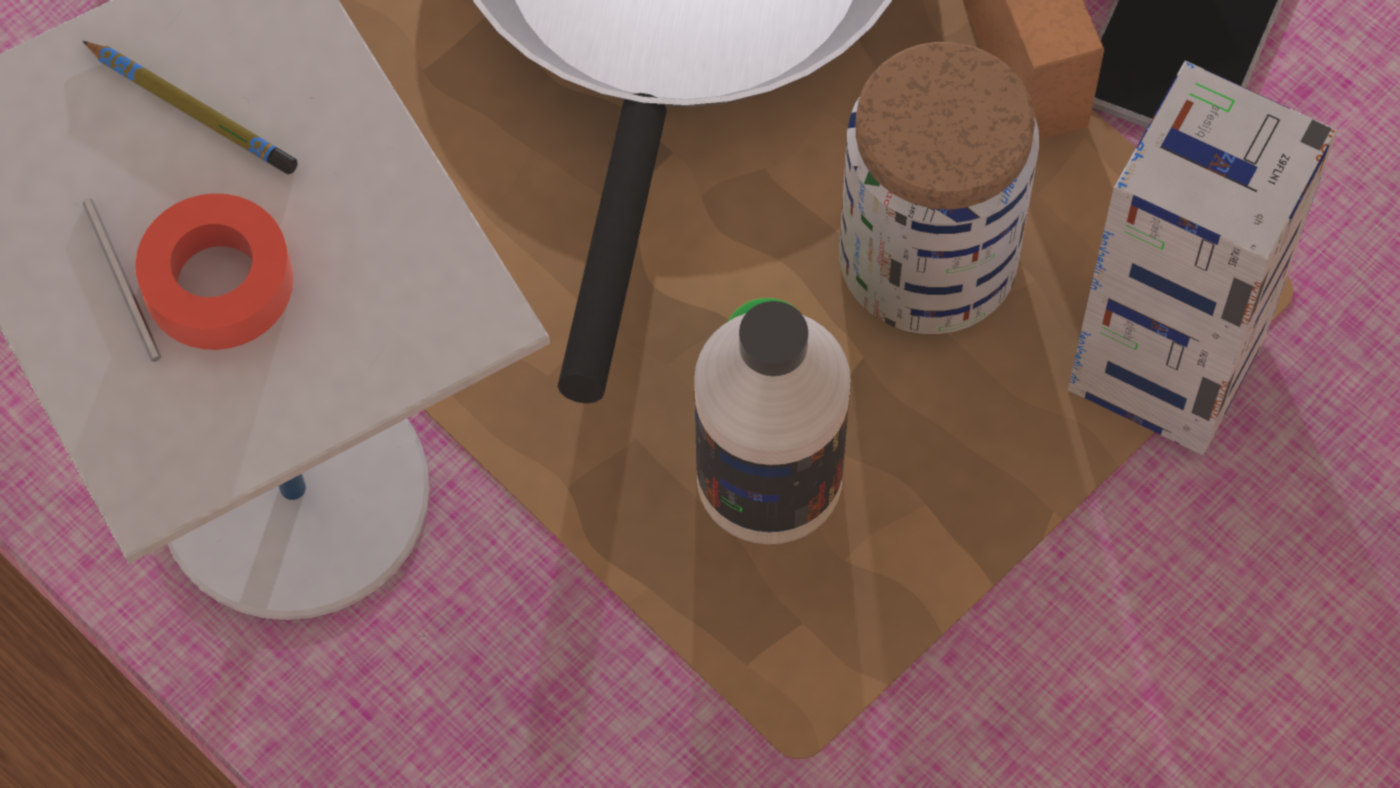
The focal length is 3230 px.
Compare the spot at (1127, 63) with the pen at (194, 108): which one is closer to the camera?
Answer:
the pen at (194, 108)
What is the distance between the camera and the bottle at (771, 424)? No need to be exact.
Answer:
1.4 m
What's the range from the camera to the spot at (1249, 255)? No need to be exact.
Answer:
1.4 m
From this vantage point, how far off is the spot at (993, 148)? No need to be exact.
Answer:
1.4 m
Guess how far the spot at (272, 585) is from the lens. No need to be exact.
Answer:
1.5 m
Distance from the pen at (194, 108) to the spot at (272, 585)? No need to be exact.
Answer:
0.3 m
farther from camera: the spot at (883, 260) or the spot at (338, 205)?
Answer:
the spot at (883, 260)
Please give distance of the bottle at (771, 424) from the box at (1196, 255). No need to be exact.
Answer:
0.2 m
